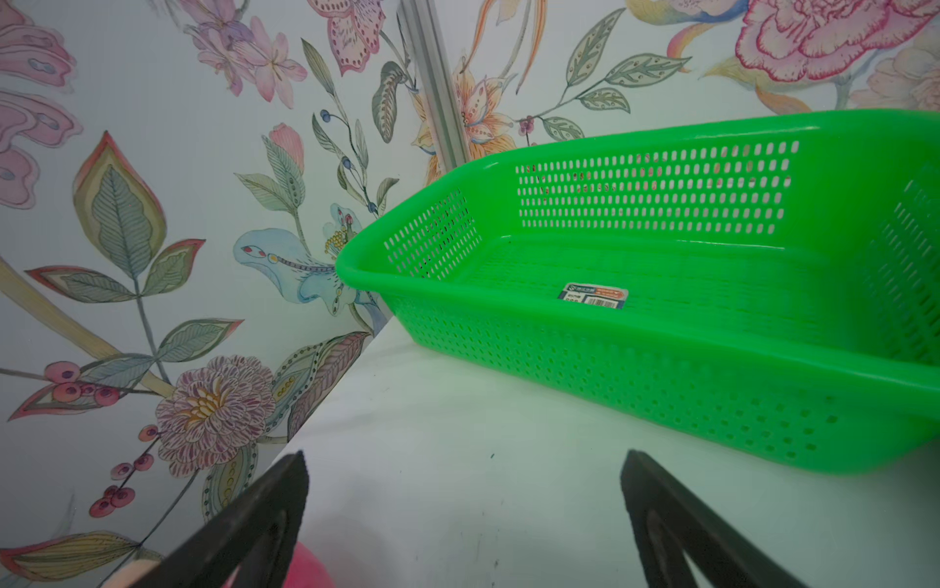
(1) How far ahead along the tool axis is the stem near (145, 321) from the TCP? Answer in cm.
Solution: Approximately 13.2 cm
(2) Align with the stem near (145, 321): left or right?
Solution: Left
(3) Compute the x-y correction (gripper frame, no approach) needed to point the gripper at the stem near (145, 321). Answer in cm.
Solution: Left by 22.4 cm and down by 3.7 cm
